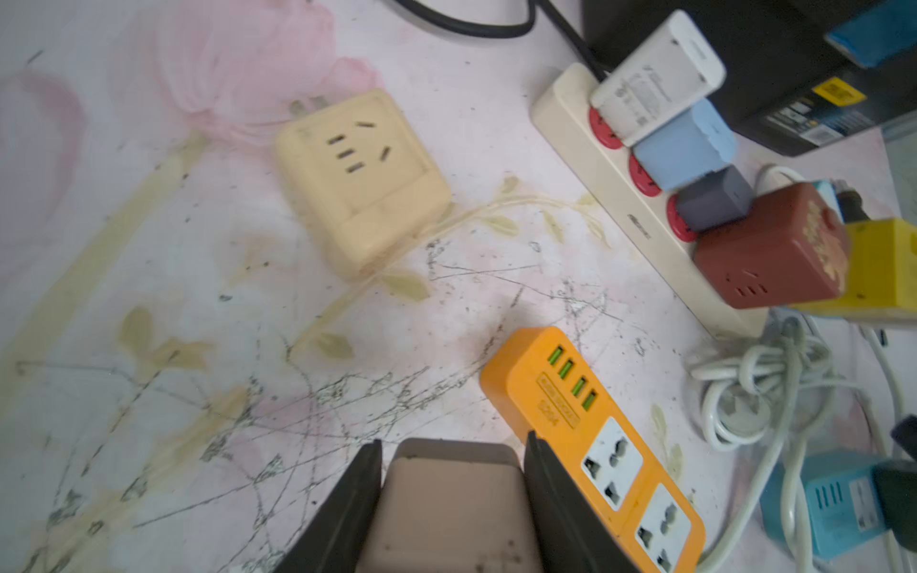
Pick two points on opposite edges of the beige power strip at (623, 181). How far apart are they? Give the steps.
True size ≈ 24.0 cm
Opposite edges: (552, 85), (739, 337)
Size in the image = √((739 − 552)² + (337 − 85)²) = 314 px
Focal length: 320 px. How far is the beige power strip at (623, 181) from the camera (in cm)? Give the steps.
Depth = focal length × true size ÷ size in the image = 320 × 24.0 ÷ 314 = 24.5 cm
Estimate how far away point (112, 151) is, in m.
0.15
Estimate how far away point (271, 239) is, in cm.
16.6
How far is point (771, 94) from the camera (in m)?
0.31
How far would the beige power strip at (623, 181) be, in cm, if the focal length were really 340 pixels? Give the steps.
Depth = focal length × true size ÷ size in the image = 340 × 24.0 ÷ 314 = 26.0 cm
